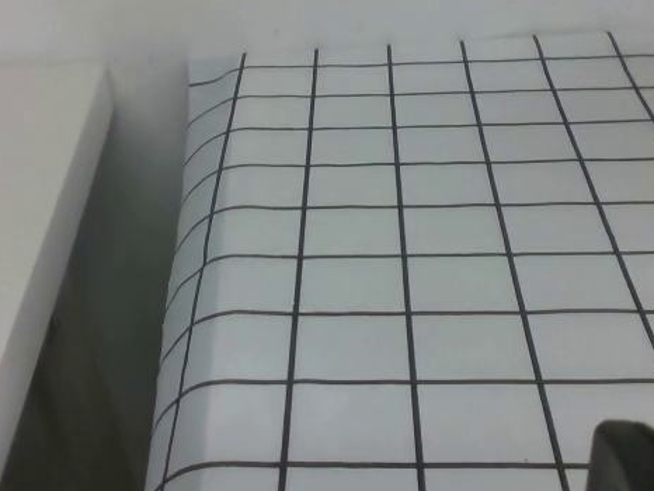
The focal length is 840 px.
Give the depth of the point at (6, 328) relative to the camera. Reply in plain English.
The camera sees the point at (6, 328) at a depth of 36.9 centimeters.
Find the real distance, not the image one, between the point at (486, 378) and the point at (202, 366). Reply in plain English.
The point at (202, 366) lies at a distance from the point at (486, 378) of about 11.7 centimeters.
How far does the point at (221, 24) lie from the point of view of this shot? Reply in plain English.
The point at (221, 24) appears at a camera distance of 56.3 centimeters.
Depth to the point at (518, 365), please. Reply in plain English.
From the viewpoint of this photo, the point at (518, 365) is 34.4 centimeters away.
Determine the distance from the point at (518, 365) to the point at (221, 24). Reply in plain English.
From the point at (518, 365) to the point at (221, 24) it is 32.8 centimeters.
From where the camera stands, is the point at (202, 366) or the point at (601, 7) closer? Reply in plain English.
Of the two, the point at (202, 366) and the point at (601, 7), the one nearest the camera is the point at (202, 366).
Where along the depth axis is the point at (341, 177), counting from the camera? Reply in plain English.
Along the camera's viewing axis, the point at (341, 177) is 45.3 centimeters out.
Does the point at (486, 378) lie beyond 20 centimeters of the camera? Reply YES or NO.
YES
